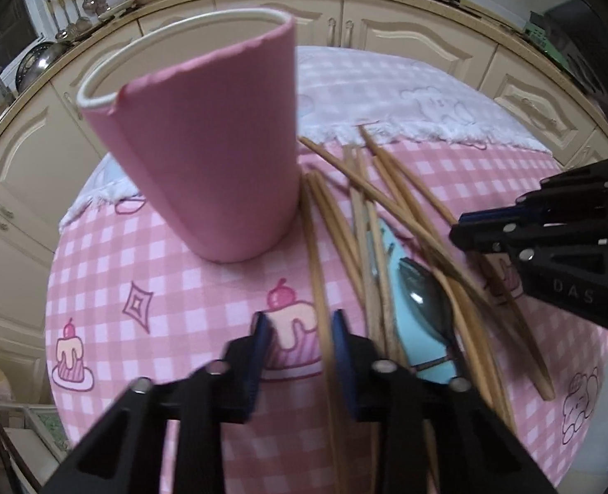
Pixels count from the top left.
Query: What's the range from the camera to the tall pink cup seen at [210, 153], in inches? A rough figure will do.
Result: approximately 3 inches
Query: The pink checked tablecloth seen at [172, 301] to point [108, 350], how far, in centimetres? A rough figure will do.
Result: approximately 6 centimetres
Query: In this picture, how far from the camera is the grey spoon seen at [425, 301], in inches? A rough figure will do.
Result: approximately 5 inches
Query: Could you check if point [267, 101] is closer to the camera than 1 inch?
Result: no
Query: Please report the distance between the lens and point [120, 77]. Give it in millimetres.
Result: approximately 628 millimetres
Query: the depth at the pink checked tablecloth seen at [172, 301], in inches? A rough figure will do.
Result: approximately 5 inches
